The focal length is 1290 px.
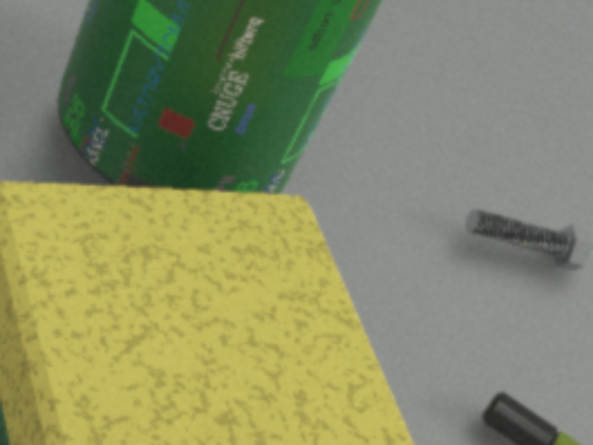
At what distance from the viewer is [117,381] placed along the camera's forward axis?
199mm

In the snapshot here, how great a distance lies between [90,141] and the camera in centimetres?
26.0

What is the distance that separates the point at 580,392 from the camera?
278 mm

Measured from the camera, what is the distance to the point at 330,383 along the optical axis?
0.708ft

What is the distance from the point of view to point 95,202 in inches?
8.85

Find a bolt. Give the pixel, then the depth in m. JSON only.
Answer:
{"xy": [535, 238], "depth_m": 0.300}

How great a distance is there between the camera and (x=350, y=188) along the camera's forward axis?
0.297 m

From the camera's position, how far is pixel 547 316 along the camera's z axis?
0.292m
